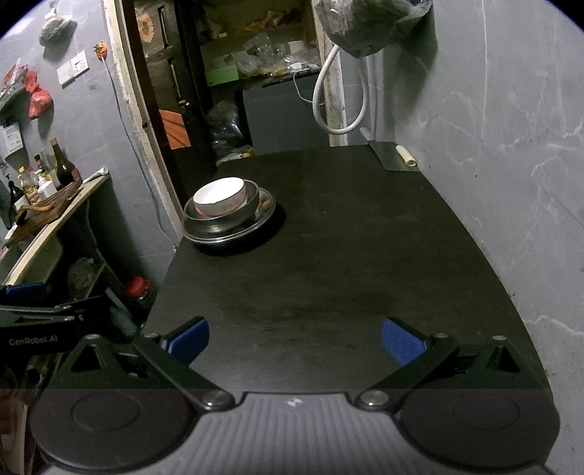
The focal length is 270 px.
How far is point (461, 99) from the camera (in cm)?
30.6
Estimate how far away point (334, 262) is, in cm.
35.9
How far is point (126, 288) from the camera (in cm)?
117.8
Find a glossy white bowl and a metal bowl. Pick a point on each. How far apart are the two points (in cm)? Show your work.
Glossy white bowl: at (219, 197), depth: about 38.9 cm
Metal bowl: at (195, 223), depth: about 39.1 cm
Gap across the image: about 5.4 cm
Depth gap = 39.1 - 38.9 = 0.2 cm
Total distance = sqrt(gap across the image^2 + depth gap^2) = sqrt(5.4^2 + 0.2^2) = 5.4 cm
